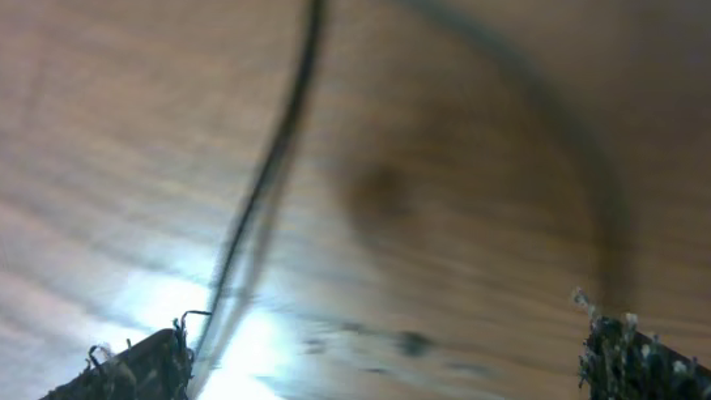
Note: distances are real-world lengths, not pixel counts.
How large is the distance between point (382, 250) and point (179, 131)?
0.288ft

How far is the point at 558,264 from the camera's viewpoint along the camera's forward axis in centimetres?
15.6

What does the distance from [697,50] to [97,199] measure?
229mm

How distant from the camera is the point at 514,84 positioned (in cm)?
15.2

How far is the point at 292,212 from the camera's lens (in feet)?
0.528

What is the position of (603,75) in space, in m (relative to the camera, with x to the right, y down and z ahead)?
(0.090, -0.045, 0.150)

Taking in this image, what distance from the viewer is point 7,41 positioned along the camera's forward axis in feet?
0.536

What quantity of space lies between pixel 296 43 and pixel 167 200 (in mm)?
76

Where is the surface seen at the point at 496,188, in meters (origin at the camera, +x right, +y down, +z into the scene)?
(0.052, -0.004, 0.155)

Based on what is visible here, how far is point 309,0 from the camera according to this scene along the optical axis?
0.155m

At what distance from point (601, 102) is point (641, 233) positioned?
0.168 feet

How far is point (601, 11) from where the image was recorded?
148mm

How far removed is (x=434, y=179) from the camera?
0.157m

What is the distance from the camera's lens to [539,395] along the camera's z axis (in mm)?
160

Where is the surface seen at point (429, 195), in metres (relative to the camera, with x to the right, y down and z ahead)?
(0.028, -0.002, 0.157)

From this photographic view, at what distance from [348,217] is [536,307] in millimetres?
80

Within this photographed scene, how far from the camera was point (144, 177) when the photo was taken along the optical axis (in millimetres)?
164

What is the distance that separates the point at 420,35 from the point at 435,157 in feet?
0.144
